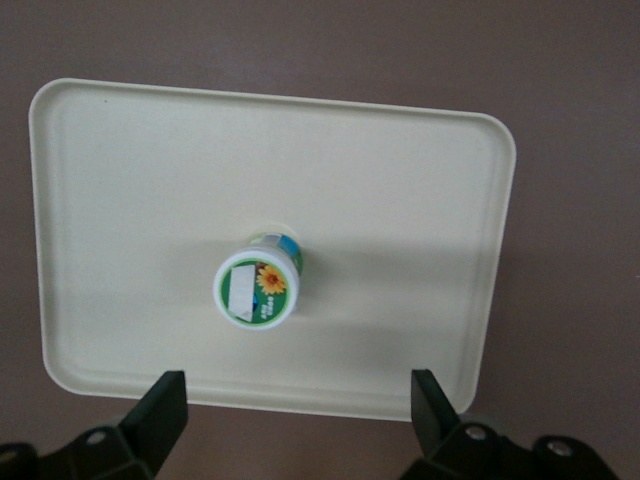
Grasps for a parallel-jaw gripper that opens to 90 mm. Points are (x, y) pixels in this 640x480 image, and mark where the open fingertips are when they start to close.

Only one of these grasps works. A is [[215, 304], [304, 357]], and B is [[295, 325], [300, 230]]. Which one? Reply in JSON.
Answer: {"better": "B", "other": "slips"}

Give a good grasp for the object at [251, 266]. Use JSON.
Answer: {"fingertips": [[216, 250], [309, 303]]}

